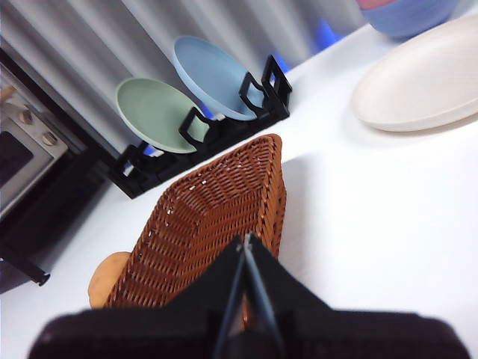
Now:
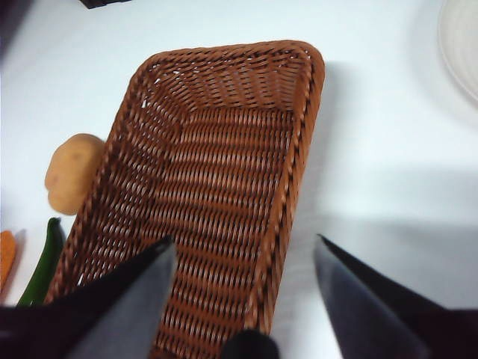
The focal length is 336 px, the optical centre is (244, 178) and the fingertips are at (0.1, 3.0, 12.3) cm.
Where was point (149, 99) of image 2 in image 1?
[172, 209]
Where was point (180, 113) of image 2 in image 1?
[196, 217]
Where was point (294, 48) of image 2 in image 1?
[261, 138]
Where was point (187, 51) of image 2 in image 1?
[196, 171]
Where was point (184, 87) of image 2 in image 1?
[197, 198]
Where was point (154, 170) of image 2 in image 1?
[176, 255]
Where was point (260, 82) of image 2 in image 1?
[246, 171]
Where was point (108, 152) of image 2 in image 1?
[141, 242]
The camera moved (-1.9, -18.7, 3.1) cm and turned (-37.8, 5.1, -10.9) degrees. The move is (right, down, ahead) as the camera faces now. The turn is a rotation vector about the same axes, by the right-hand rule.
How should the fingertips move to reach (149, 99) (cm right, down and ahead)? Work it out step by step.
Same point in image 1: (172, 209)
Lens distortion: small
With the camera's turn undone = (172, 209) rotated by (37.8, -5.1, 10.9) degrees = (140, -61)
Shift in y = -61 - 99 = -160 px
Pixels from centre = -61 - 178 = -239 px
Depth = (focal length * move down - pixels from centre * move ahead) / shift = (336 * (-18.7) - (-239) * 3.1) / (-160) = (-6283.2 - (-740.9)) / (-160) = -5542.3 / (-160) = 34.6 cm
Right of the camera = (x - centre x) * depth / focal length = (149 - 244) * 34.6 / 336 = -9.8 cm
Down from the camera = (y - centre y) * depth / focal length = (99 - 178) * 34.6 / 336 = -8.1 cm
Offset = (right, down, depth) - fingertips = (-9.8, -8.1, 34.6) - (0.1, 3.0, 12.3) = (-9.9, -11.1, 22.3) cm
Between the fingers? no
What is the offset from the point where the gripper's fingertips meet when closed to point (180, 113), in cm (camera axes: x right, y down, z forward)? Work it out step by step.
Same point in image 1: (196, 217)
Lens distortion: small
With the camera's turn undone = (196, 217) rotated by (37.8, -5.1, 10.9) degrees = (170, -42)
Shift in y = -42 - 113 = -155 px
Pixels from centre = -42 - 178 = -220 px
Depth = (focal length * move down - pixels from centre * move ahead) / shift = (336 * (-18.7) - (-220) * 3.1) / (-155) = (-6283.2 - (-682)) / (-155) = -5601.2 / (-155) = 36.1 cm
Right of the camera = (x - centre x) * depth / focal length = (180 - 244) * 36.1 / 336 = -6.9 cm
Down from the camera = (y - centre y) * depth / focal length = (113 - 178) * 36.1 / 336 = -7.0 cm
Offset = (right, down, depth) - fingertips = (-6.9, -7.0, 36.1) - (0.1, 3.0, 12.3) = (-7.0, -10.0, 23.8) cm
Between the fingers? no
